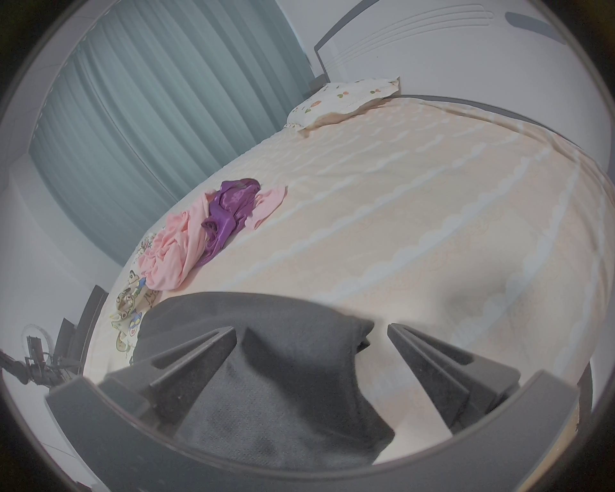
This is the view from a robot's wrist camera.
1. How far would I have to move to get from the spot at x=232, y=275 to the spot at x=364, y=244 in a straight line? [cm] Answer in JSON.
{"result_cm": 17.2}
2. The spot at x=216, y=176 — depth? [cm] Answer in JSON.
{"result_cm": 88.8}
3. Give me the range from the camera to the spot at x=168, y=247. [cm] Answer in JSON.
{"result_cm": 27.1}
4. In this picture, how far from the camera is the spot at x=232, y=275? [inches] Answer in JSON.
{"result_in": 8.4}
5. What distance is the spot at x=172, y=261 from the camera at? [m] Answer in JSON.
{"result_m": 0.232}
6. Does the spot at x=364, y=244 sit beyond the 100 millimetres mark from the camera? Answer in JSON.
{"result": true}
